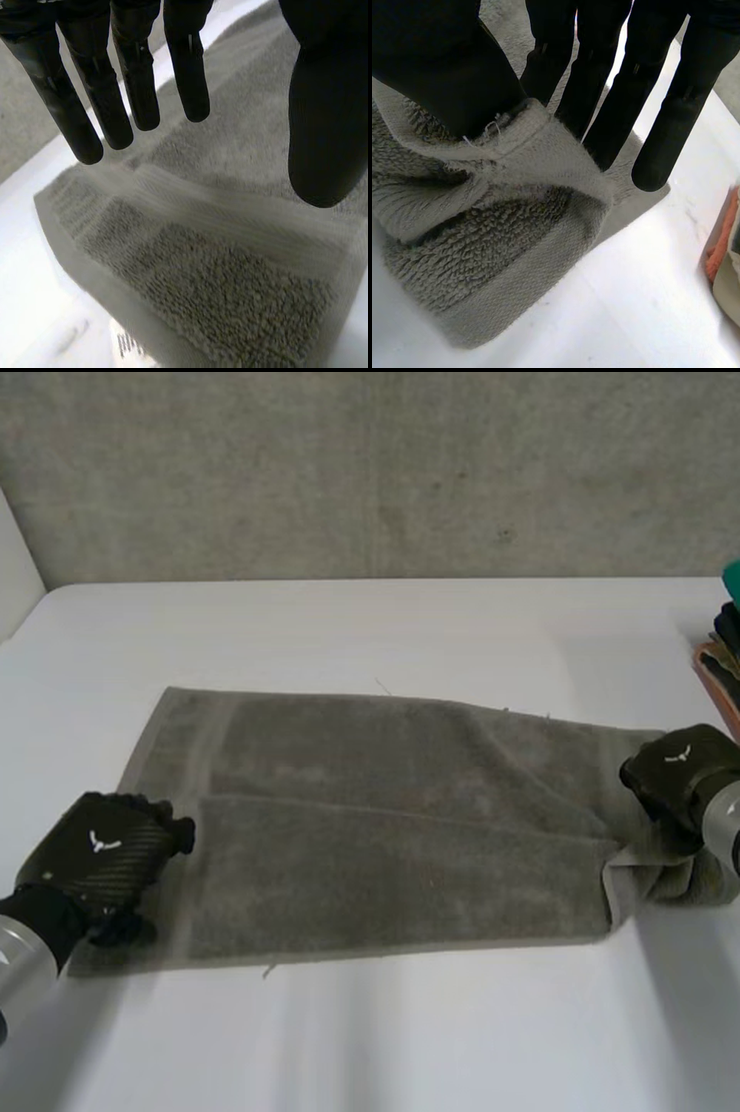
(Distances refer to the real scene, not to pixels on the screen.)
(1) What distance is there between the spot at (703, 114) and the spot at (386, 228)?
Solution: I get 0.472 m.
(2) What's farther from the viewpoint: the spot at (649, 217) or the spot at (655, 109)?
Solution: The spot at (655, 109) is deeper.
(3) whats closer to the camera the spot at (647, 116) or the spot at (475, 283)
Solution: The spot at (475, 283) is closest.
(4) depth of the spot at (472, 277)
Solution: Around 0.137 m.
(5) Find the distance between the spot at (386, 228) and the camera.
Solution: That's 0.133 m.
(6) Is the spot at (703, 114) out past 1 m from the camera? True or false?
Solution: False
